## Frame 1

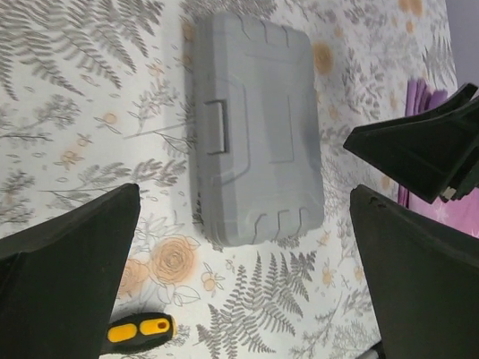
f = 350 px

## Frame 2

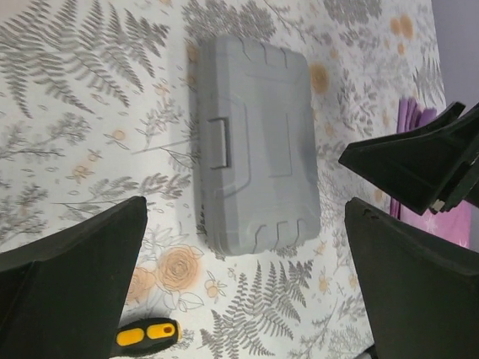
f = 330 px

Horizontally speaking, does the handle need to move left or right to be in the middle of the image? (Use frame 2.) right
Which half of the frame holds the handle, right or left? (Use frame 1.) left
